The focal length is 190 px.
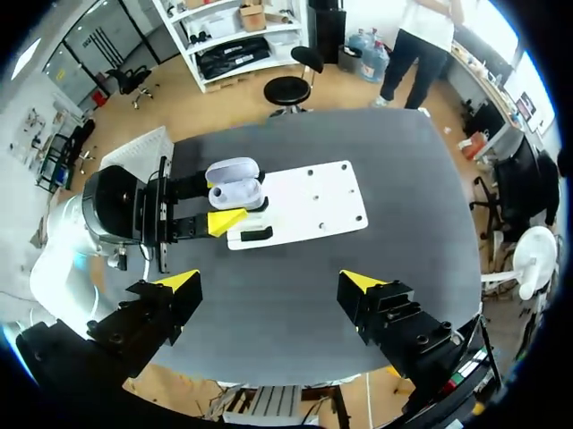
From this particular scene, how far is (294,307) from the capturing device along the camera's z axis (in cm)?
34.0

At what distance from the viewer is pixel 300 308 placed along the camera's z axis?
1.108 feet

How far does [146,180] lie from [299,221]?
47.8 cm

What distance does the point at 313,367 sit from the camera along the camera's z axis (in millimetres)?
290

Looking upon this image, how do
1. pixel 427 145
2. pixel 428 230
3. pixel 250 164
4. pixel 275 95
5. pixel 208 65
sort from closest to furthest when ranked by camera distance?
pixel 250 164 < pixel 428 230 < pixel 427 145 < pixel 275 95 < pixel 208 65

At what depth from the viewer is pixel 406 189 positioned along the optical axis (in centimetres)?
37.6

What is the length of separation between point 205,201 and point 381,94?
5.476ft

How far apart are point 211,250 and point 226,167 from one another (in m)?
0.292

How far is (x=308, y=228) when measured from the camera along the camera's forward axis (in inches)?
14.89

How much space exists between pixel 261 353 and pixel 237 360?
62mm

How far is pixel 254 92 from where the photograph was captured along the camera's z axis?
1594 millimetres

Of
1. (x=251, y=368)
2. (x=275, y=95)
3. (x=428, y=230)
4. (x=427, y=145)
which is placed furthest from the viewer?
(x=275, y=95)

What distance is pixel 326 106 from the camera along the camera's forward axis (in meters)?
1.434

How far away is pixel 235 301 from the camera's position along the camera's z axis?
1.174 ft

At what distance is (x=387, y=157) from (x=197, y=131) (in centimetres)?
161.3

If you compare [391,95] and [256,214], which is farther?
[391,95]

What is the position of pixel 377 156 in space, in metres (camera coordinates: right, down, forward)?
(0.252, -0.128, 0.412)

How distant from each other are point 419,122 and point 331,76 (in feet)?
5.180

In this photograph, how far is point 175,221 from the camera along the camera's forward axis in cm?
17.8

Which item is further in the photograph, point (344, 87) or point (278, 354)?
point (344, 87)

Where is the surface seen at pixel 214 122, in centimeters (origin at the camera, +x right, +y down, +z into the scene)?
(-55.8, -77.7, 153.6)

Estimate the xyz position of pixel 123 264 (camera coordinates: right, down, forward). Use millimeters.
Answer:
(-446, 164, 402)

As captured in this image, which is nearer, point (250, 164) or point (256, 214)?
point (250, 164)
